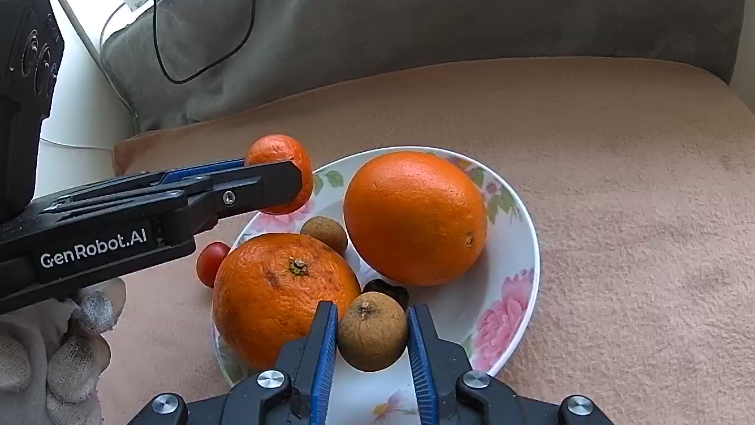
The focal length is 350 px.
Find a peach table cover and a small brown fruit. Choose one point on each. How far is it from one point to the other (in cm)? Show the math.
Peach table cover: at (648, 264), depth ≈ 14.3 cm
Small brown fruit: at (372, 331), depth ≈ 10.7 cm
Gap in the image plane ≈ 15.1 cm
Depth gap = 14.3 - 10.7 = 3.6 cm
Straight-line distance = sqrt(gap in the image plane^2 + depth gap^2) = sqrt(15.1^2 + 3.6^2) = 15.5 cm
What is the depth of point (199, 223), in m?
0.11
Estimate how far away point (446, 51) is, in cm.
29.7
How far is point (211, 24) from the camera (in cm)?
31.0
